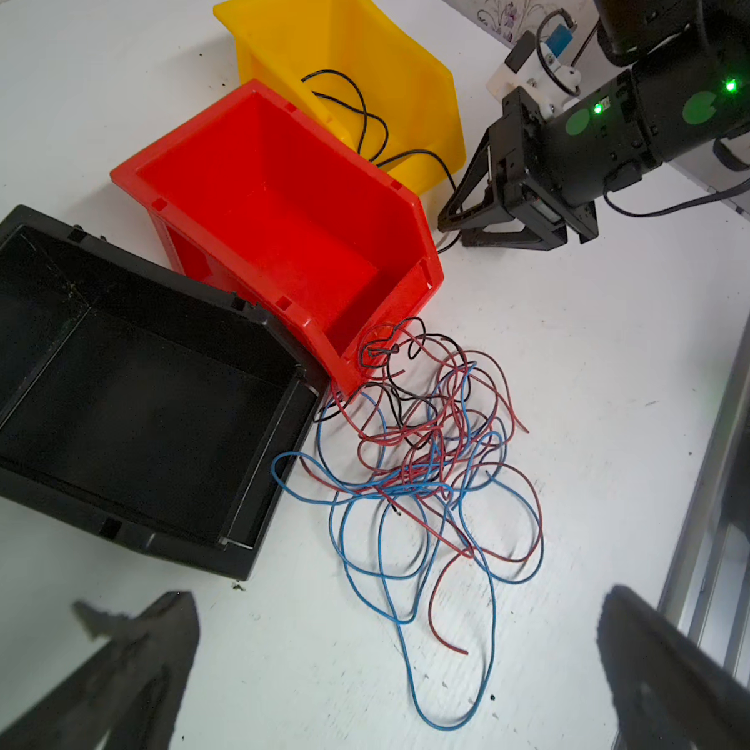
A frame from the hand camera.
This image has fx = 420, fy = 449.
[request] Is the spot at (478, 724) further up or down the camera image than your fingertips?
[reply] Down
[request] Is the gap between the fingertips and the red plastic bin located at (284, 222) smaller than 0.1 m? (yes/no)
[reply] No
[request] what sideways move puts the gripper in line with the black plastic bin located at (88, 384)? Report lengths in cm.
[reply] Left by 19.5 cm
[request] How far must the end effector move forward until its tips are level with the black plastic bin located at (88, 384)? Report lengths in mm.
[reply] 169 mm
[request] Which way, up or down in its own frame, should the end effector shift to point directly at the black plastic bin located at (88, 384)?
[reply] Down
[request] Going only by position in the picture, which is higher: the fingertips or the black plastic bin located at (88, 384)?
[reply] The black plastic bin located at (88, 384)
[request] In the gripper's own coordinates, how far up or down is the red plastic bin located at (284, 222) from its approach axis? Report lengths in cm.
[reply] Up by 3.3 cm
